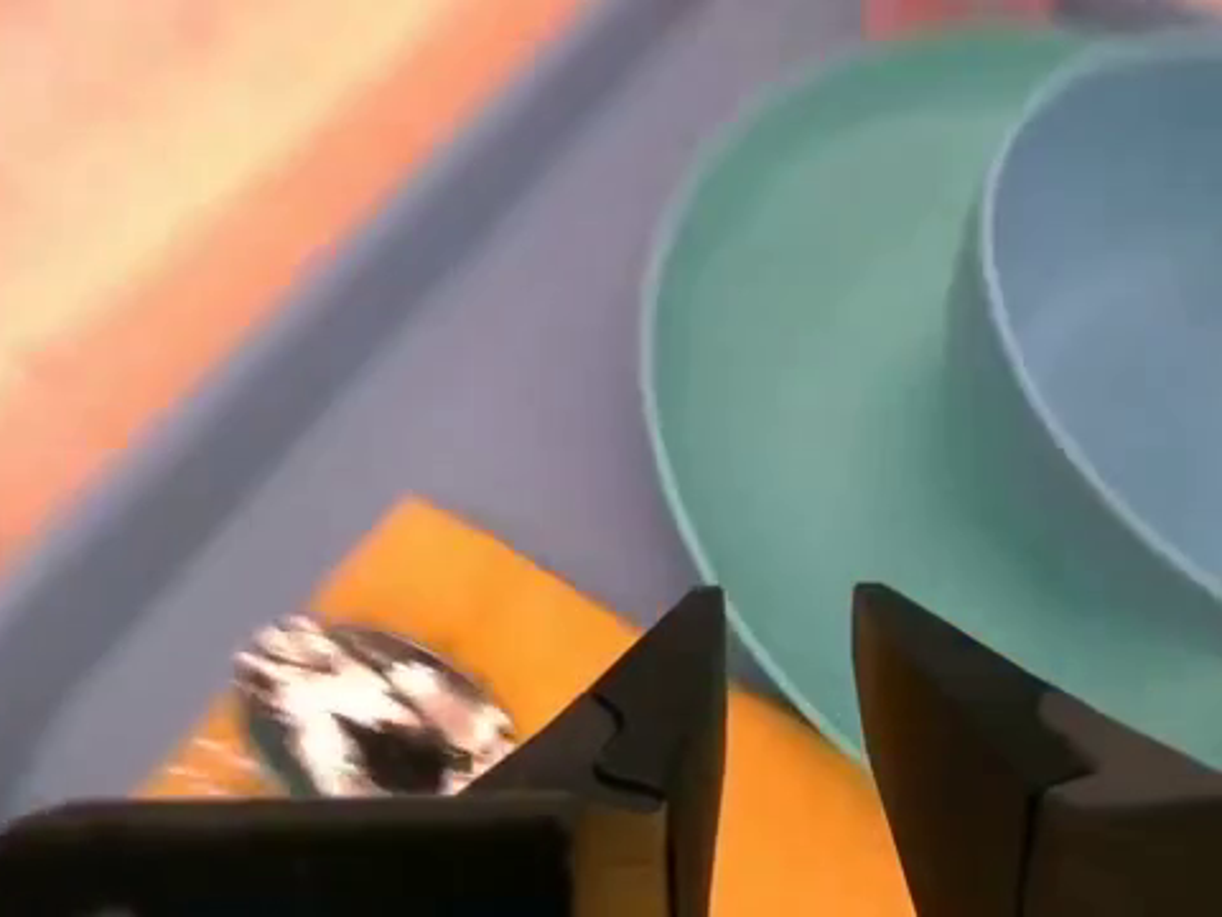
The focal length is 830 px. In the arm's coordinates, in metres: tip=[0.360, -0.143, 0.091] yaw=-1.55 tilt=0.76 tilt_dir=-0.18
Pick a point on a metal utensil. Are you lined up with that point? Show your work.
Metal utensil: at (367, 709)
Going straight down, the gripper lands at: (670, 701)
Offset right in the image ≈ -0.068 m
Offset up in the image ≈ -0.005 m
Image right, in the arm's axes = (cos(yaw), sin(yaw)) = (cos(-1.55), sin(-1.55)) = (0.021, -1.000)
Image up, in the arm's axes = (-sin(yaw), cos(yaw)) = (1.000, 0.021)
Move = offset right · image right + offset up · image up = -0.068 · (0.021, -1.000) + (-0.005) · (1.000, 0.021) = (-0.006, 0.068) m
Goal = tip + move = (0.360, -0.143) + (-0.006, 0.068) = (0.354, -0.075) m
Distance to move = √((-0.006)² + 0.068²) = 0.068 m
Lined up (within 0.02 m)? 0.068 ≥ 0.02, so no
